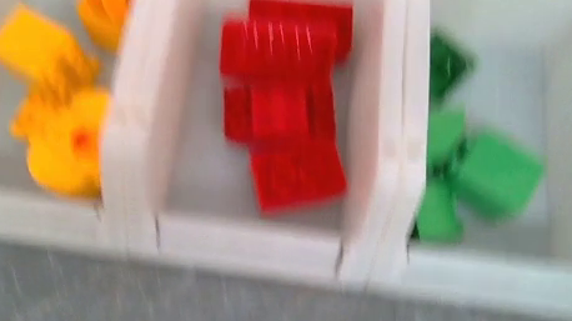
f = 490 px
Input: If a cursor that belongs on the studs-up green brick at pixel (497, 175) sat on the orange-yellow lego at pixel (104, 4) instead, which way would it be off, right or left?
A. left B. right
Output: A. left
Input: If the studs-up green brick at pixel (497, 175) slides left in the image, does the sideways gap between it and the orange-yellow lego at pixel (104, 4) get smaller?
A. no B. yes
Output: B. yes
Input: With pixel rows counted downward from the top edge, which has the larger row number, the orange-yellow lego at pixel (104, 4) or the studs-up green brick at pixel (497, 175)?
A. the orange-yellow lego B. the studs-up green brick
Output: B. the studs-up green brick
